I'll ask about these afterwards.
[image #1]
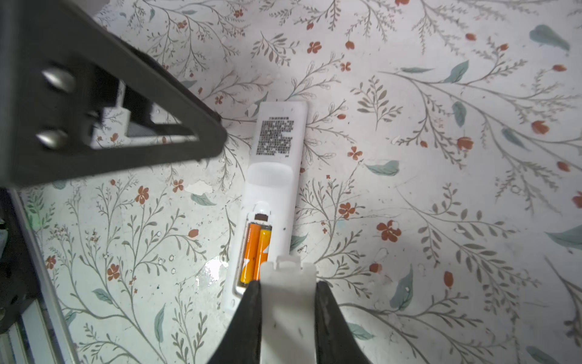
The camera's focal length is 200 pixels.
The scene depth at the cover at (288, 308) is 0.087 m.
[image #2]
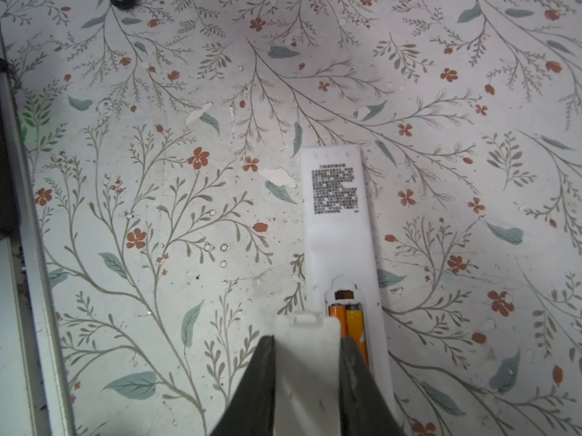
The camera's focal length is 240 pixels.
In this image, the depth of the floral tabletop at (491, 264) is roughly 0.171 m.
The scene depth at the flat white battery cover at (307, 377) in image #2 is 0.088 m.
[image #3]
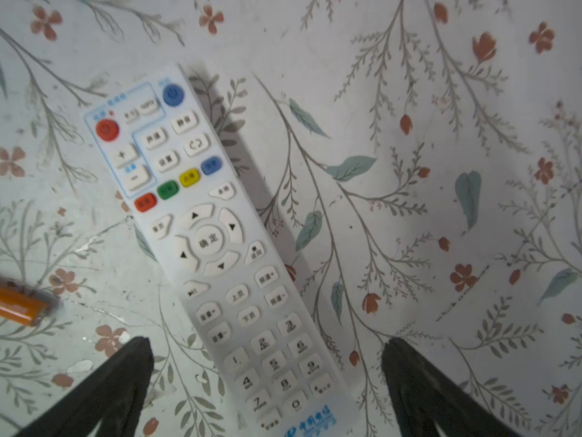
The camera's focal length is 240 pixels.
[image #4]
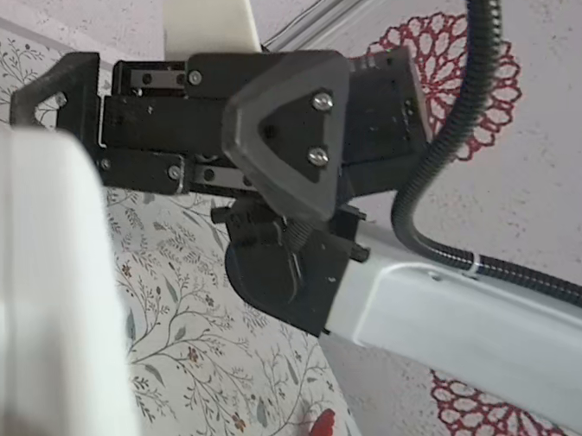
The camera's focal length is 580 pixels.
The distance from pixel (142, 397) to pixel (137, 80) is 0.331 m.
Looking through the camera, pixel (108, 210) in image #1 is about 0.235 m away.
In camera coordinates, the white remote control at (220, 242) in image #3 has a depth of 0.109 m.
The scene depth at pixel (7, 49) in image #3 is 0.098 m.
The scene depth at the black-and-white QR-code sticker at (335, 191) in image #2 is 0.178 m.
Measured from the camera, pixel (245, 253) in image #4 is 0.376 m away.
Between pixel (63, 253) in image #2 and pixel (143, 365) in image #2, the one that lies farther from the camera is pixel (63, 253) in image #2.
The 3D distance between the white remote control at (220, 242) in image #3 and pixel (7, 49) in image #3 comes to 0.129 m.
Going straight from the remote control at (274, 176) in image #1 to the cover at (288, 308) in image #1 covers 0.110 m.
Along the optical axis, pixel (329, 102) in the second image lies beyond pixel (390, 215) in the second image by 0.038 m.
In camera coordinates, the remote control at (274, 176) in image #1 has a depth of 0.183 m.
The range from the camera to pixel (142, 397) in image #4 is 0.550 m.
